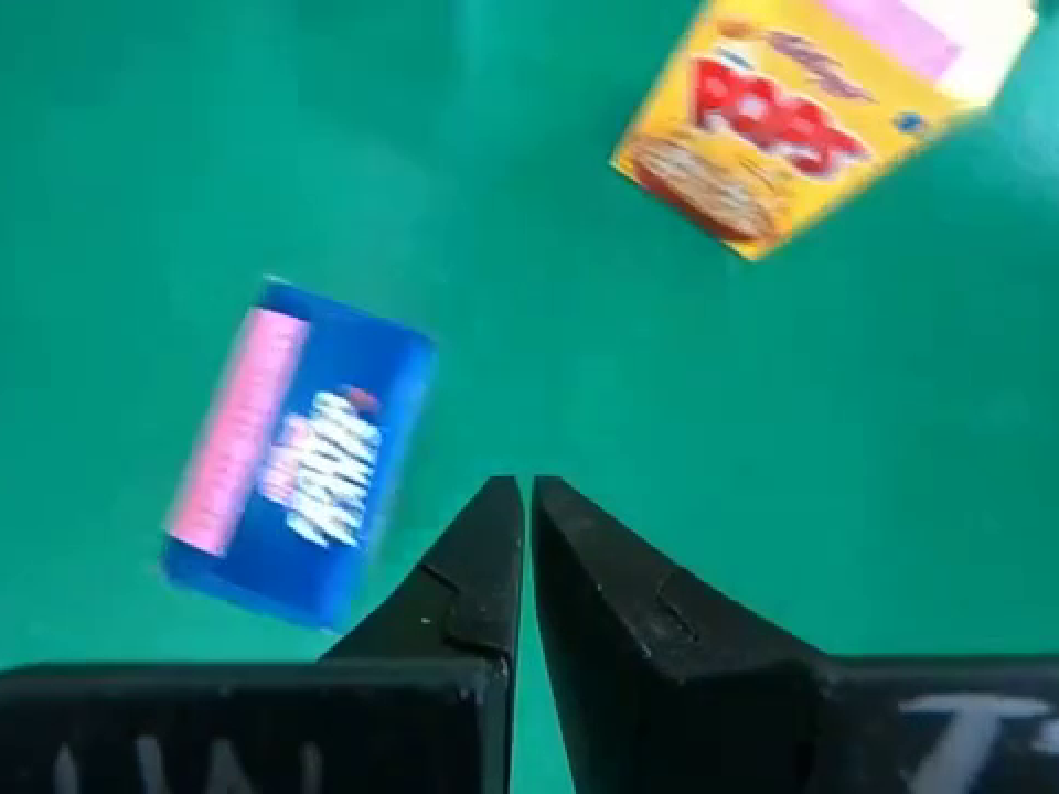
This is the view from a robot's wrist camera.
### Which horizontal direction does the yellow cereal box at (810, 87) take toward the blue cereal box at (290, 477) in this image, right or left?
left

### Is the blue cereal box at (290, 477) skinnier than 60 mm?
Yes.

### To get to the yellow cereal box at (810, 87), does the blue cereal box at (290, 477) need to travel up or down in the frame?
up

